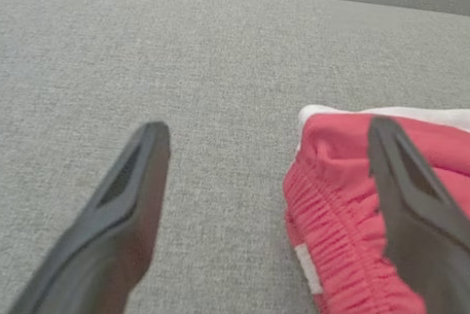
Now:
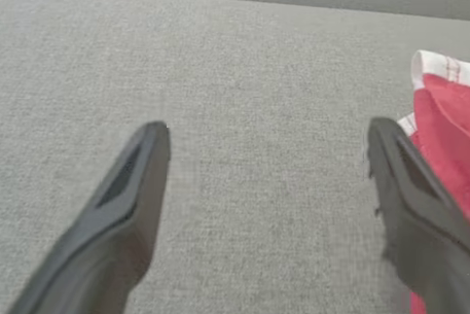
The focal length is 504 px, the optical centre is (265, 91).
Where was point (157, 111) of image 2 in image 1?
[190, 113]
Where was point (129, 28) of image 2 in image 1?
[161, 18]
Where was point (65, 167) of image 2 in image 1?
[88, 173]
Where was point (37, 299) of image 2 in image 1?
on the gripper
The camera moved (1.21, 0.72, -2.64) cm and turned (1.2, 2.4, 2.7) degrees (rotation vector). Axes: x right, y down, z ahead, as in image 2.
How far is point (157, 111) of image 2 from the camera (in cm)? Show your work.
Match in image 1: (190, 113)
Lens distortion: small
With the camera's turn undone = (190, 113) rotated by (-1.2, -2.4, -2.7) degrees = (170, 128)
Shift in y = 128 − 111 = 17 px
Pixels from centre = 128 − 91 = 37 px
Depth = (focal length × move down − pixels from centre × move ahead) ÷ shift = (504 × 0.72 − 37 × (-2.64)) ÷ 17 = (362.88 − (-97.68)) ÷ 17 = 460.56 ÷ 17 = 27.1 cm
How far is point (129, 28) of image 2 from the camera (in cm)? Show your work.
Match in image 1: (161, 18)
Lens distortion: small
With the camera's turn undone = (161, 18) rotated by (-1.2, -2.4, -2.7) degrees = (136, 34)
Shift in x = 136 − 129 = 7 px, too small to triangulate
Depth ≈ 35.1 cm
